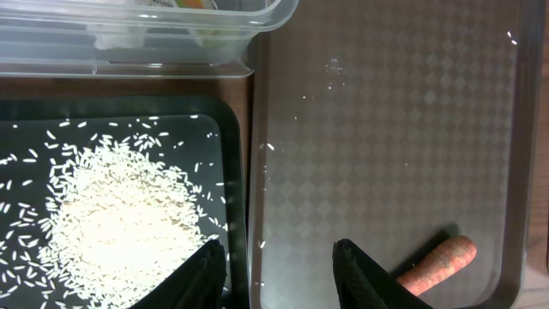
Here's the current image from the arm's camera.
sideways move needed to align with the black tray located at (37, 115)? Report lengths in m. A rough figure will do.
left 0.16 m

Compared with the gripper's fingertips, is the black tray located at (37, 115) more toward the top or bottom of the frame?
top

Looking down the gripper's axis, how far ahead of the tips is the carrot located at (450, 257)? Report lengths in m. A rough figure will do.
0.12 m

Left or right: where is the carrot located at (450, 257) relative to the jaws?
right

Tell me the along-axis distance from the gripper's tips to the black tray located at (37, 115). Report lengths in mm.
109 mm

